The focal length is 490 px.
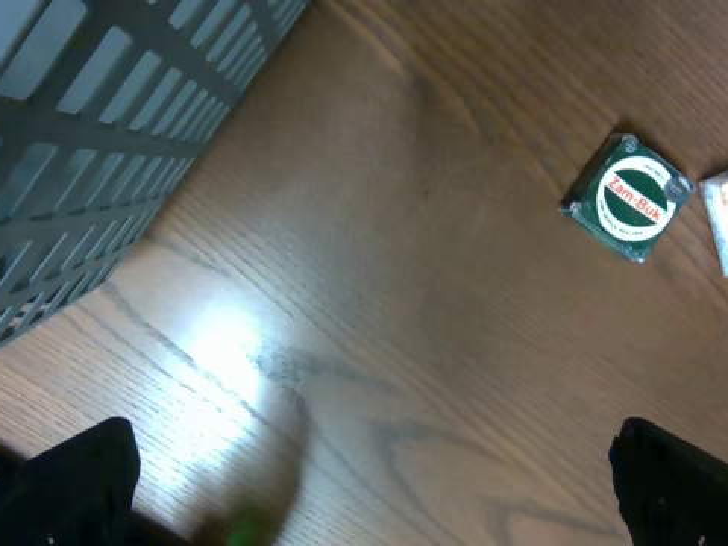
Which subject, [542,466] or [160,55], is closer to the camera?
[160,55]

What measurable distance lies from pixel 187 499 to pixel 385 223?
0.838ft

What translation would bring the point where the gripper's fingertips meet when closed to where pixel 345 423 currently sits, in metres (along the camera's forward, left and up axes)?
(0.271, 0.014, -0.078)

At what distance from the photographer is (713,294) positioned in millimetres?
359

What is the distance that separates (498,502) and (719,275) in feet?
0.783

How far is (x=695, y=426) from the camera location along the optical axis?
0.374 m

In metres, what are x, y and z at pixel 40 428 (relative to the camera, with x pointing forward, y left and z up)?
(0.360, 0.237, -0.114)

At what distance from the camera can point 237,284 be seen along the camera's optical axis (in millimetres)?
348

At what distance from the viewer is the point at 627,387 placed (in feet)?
1.207

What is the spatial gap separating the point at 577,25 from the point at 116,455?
1.196ft

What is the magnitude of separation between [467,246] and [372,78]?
0.132 m

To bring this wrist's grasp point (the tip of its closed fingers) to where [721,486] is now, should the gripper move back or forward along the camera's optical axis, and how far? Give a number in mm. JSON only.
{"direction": "back", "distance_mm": 29}

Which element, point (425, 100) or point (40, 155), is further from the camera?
point (425, 100)

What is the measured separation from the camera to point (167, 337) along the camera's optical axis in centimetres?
35.2

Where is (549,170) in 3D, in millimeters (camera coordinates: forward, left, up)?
(342, -130, 72)

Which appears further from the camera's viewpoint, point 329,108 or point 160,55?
point 329,108

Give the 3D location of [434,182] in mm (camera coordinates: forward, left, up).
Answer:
(342, -49, 63)

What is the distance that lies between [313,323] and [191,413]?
0.367 feet

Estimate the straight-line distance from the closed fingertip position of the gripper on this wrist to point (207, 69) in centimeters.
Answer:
18.2

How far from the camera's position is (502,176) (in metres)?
0.342

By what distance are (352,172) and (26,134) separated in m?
0.229

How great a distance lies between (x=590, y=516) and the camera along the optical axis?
1.257 ft

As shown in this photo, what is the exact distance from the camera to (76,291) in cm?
28.7

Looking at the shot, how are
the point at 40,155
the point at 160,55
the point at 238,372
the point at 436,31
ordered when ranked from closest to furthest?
the point at 40,155
the point at 160,55
the point at 436,31
the point at 238,372

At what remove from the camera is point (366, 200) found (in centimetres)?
34.2

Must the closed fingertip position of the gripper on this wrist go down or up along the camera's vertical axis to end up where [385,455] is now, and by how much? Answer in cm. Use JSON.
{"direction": "down", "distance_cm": 10.4}

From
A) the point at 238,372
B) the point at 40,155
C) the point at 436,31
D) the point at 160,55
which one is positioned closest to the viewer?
the point at 40,155
